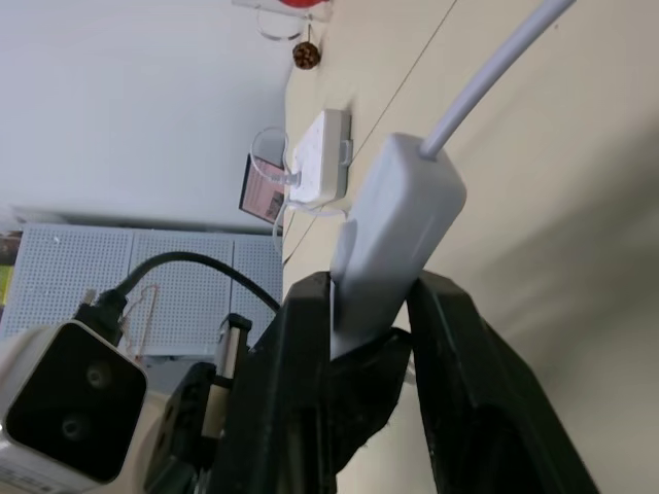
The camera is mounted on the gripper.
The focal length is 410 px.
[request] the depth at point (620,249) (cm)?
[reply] 12.1 cm.
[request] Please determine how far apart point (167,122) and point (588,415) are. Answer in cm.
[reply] 86.9 cm.
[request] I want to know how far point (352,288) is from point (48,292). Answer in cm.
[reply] 117.6 cm.
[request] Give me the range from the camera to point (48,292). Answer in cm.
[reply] 102.0 cm.
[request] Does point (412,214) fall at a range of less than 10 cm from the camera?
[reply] Yep.
